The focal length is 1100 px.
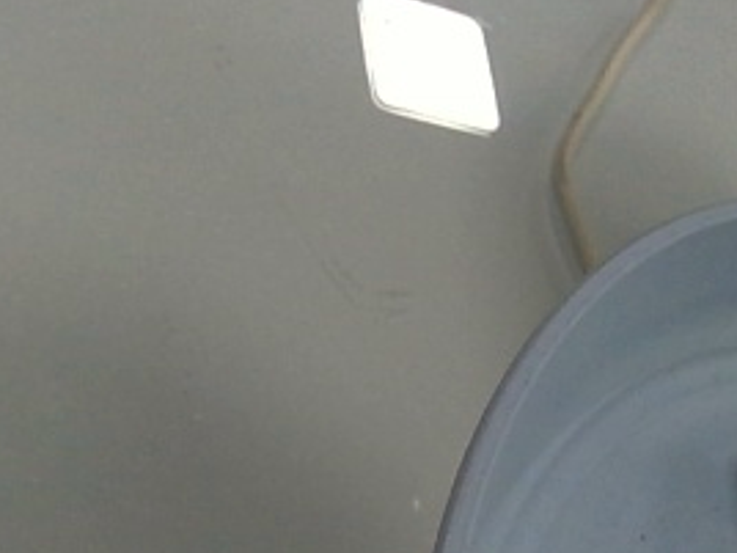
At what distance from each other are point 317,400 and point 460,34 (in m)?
0.209

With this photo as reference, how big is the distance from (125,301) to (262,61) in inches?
5.11

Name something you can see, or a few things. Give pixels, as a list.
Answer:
- pale cord [622, 59]

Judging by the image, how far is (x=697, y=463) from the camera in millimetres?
152

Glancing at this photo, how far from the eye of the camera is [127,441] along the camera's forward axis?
0.313 m

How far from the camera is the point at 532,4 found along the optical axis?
1.763 feet

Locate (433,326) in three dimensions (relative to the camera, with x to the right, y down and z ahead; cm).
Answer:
(2.3, 1.8, 39.8)

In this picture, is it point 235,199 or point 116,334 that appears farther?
point 235,199

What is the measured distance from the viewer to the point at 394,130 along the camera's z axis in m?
0.443

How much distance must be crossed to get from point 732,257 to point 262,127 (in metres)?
0.278

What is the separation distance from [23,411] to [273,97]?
0.169 metres

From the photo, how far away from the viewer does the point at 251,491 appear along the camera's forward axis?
32.5cm

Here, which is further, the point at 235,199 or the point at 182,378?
the point at 235,199

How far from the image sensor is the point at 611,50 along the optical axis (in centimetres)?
54.8

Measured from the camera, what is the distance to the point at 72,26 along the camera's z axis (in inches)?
15.38

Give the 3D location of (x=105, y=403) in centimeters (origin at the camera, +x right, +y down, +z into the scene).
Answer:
(-7.7, 3.7, 31.7)

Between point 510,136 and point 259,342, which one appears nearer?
point 259,342

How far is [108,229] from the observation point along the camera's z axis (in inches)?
13.79
